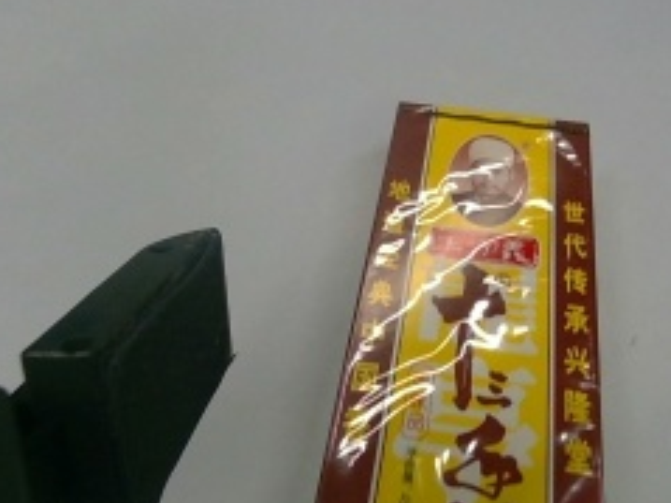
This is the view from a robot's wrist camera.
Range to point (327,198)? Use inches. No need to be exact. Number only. 8
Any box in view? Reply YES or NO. YES
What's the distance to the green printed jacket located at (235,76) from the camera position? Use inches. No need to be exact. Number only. No green printed jacket visible
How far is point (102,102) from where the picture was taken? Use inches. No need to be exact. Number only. 9
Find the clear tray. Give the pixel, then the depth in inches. Clear tray not found
